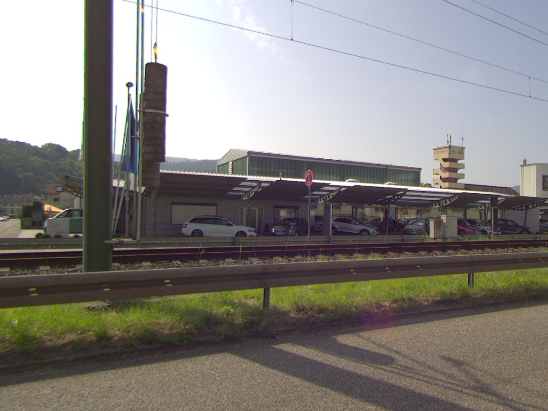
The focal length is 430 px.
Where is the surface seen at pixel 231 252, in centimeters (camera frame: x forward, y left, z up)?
(1070, 102, -113)

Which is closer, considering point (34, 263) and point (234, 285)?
point (234, 285)

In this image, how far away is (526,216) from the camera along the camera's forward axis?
45842mm

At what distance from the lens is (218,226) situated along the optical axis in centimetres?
2665

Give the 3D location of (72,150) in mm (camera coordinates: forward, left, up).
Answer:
(7468, 3310, 875)

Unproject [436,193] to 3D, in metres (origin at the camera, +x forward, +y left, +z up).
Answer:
(35.63, -13.83, 0.97)

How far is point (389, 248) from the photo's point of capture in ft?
42.1

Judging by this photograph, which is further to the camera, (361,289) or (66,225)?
(66,225)

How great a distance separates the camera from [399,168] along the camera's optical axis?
54197mm

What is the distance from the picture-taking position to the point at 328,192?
101ft

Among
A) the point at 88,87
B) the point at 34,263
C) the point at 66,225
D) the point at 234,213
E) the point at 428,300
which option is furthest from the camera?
the point at 234,213

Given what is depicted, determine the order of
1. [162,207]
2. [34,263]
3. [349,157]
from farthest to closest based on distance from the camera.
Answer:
1. [349,157]
2. [162,207]
3. [34,263]

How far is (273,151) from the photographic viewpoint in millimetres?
46614

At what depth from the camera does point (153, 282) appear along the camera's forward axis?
509 centimetres

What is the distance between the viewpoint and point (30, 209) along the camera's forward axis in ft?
194

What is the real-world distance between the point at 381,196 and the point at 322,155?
614 inches

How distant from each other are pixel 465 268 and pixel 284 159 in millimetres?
40694

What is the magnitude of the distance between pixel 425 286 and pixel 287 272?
2890 mm

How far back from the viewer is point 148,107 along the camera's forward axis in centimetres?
713

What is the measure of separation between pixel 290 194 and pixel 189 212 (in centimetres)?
760

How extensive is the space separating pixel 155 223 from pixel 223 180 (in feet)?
17.9

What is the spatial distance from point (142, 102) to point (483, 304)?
6282mm

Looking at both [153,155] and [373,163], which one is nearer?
[153,155]
